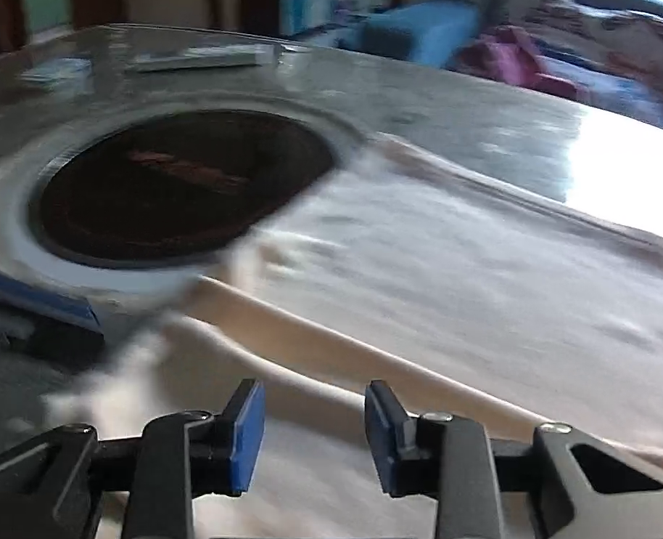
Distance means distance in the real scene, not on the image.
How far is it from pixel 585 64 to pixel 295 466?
1.69 m

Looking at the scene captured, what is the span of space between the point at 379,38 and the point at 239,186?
108.0 cm

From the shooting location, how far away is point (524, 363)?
22.0 cm

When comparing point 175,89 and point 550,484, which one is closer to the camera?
point 550,484

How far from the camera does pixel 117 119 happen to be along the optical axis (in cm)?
46.9

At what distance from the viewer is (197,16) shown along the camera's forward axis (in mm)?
2485

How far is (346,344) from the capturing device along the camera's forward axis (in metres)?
0.21

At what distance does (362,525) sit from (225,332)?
0.326 feet

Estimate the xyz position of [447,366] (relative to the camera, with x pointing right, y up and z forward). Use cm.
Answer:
(4.9, -4.0, 22.0)

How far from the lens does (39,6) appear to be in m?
3.32

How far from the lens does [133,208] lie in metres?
0.34

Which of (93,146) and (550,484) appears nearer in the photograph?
(550,484)

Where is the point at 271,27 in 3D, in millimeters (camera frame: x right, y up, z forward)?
(-306, 1267, 2625)

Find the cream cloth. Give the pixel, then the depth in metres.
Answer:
[495, 297], 0.254 metres

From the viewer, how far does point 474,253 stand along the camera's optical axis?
0.28m

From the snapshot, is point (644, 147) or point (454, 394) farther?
point (644, 147)

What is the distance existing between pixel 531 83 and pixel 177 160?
1236 mm

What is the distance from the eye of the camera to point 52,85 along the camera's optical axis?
0.56 meters
